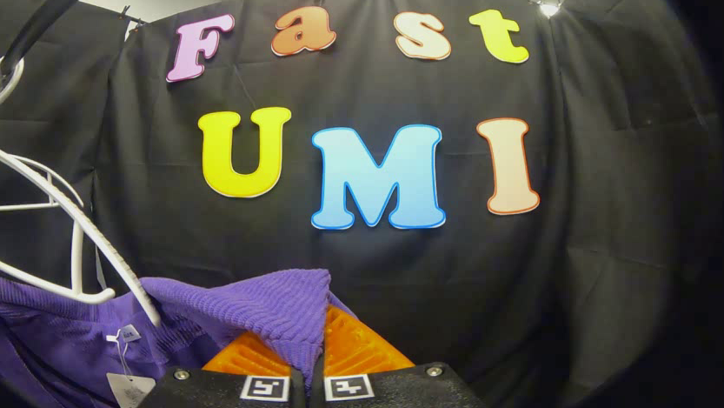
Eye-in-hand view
- what is distance of the spot at <332, 116> to the camera
I need it in centimetres. Tell me briefly.
- It's 81.1 cm away.
- What's the length of the vector from the spot at <491, 289> to the spot at <258, 162>? I need it in centimetres. Tell me briefly.
- 88.6 cm or so.
- Please determine how far apart the spot at <481, 16> and the spot at <332, 116> are. I need it in centimetres. Tell me briefly.
- About 78.4 cm apart.
- Estimate the distance from the camera to the spot at <481, 16>. I need it in centimetres. Tell me briefly.
- The spot at <481, 16> sits about 79.3 cm away.
- What's the camera depth reading for the spot at <491, 289>? I need it in centimetres. Tell me briefly.
- Maybe 79.9 cm.
- Give me the depth of the spot at <258, 162>. I need it in centimetres. Tell me briefly.
- About 82.8 cm from the camera.
- Which of the spot at <313, 352> or the spot at <467, 324> is the shorter distance from the camera? Tell me briefly.
- Closer: the spot at <313, 352>
